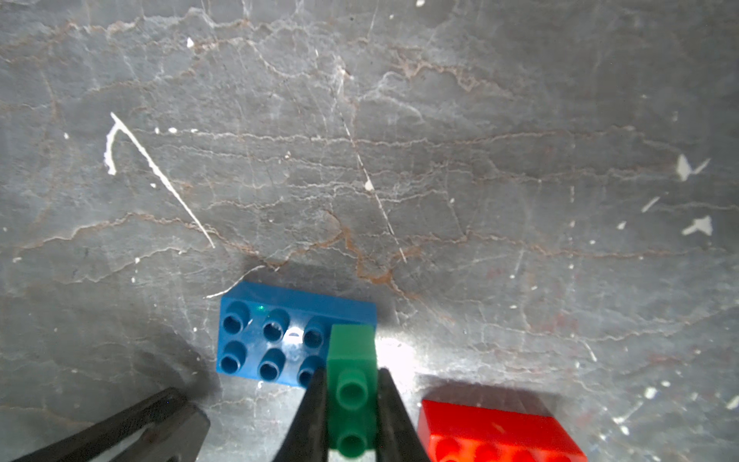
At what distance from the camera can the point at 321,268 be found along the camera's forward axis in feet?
0.374

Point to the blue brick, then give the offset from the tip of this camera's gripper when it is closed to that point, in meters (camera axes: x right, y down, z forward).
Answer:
[259, 331], offset (-0.039, -0.013, 0.008)

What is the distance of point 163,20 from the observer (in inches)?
4.07

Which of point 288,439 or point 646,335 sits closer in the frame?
point 288,439

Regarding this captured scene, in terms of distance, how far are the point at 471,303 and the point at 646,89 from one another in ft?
0.330

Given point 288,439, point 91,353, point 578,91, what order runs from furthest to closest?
point 91,353
point 578,91
point 288,439

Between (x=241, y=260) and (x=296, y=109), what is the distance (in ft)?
0.213

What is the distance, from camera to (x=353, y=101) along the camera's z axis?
0.104m

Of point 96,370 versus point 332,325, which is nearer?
point 332,325

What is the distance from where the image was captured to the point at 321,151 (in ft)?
0.352

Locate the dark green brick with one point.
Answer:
[351,346]

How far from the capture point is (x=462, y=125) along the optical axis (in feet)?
0.338

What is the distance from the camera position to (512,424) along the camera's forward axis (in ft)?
0.377

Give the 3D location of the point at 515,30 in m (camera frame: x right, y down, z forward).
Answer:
(0.060, -0.071, 0.097)

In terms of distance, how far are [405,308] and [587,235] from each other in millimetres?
80

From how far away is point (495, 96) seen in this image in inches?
3.97

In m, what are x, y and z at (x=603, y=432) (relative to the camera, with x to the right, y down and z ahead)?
(0.113, 0.086, 0.118)

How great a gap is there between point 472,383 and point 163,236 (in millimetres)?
153

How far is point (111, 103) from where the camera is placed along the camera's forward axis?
10.9cm
